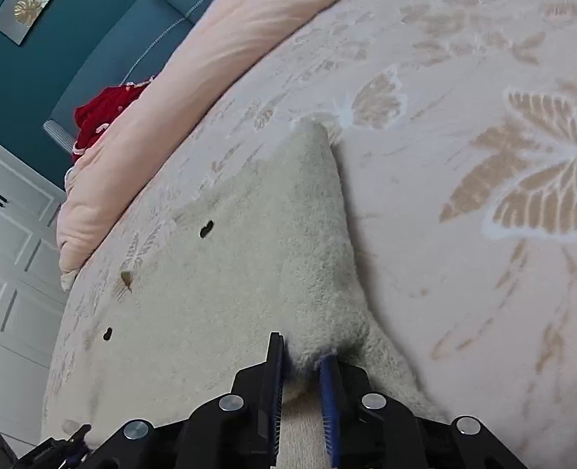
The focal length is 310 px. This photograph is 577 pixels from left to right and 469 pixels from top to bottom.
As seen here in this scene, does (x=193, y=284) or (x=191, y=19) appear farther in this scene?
(x=191, y=19)

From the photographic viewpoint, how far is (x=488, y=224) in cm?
12.4

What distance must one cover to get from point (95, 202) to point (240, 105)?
0.532 m

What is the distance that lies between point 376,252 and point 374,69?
231mm

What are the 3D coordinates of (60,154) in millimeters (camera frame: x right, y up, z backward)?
(-1501, 576, -1589)

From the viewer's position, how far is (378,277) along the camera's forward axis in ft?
0.493

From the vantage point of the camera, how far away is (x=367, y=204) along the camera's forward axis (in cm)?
18.6

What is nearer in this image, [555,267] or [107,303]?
[555,267]

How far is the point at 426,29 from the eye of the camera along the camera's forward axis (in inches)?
11.01

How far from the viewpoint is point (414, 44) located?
27.2 centimetres

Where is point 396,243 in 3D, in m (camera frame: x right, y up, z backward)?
(0.056, -0.004, -0.155)

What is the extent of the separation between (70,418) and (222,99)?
744mm

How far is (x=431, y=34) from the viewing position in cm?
26.4

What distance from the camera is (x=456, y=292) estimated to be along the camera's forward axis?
0.388ft

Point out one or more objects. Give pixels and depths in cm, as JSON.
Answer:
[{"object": "bed cover", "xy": [544, 180], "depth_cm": 11.2}, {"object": "sweater", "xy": [215, 310], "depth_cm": 21.3}]

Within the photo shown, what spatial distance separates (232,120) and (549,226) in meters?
0.496

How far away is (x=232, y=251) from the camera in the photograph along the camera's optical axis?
0.780ft

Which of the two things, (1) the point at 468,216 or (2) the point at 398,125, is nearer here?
(1) the point at 468,216
